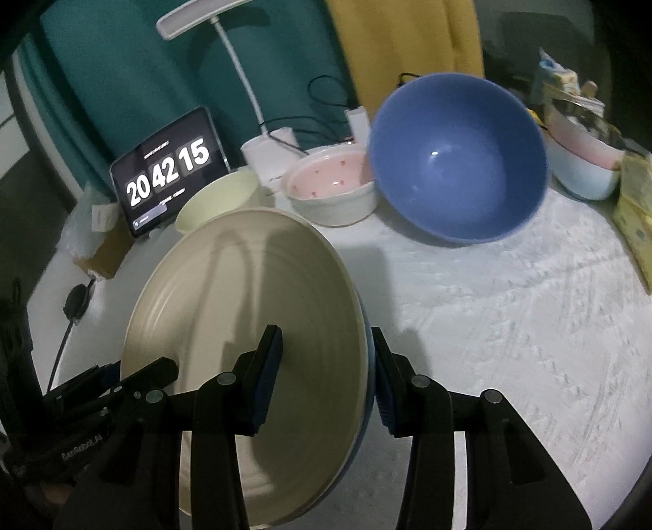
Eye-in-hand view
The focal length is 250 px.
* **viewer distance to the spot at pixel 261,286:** 15.5 centimetres
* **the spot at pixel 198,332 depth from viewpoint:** 16.2 centimetres
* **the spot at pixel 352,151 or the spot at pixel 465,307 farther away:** The spot at pixel 352,151
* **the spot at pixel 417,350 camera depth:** 16.6 centimetres
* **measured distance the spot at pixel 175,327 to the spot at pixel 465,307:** 22.9 centimetres
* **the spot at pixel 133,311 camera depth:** 16.6 centimetres
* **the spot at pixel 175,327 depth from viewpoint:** 16.9 centimetres
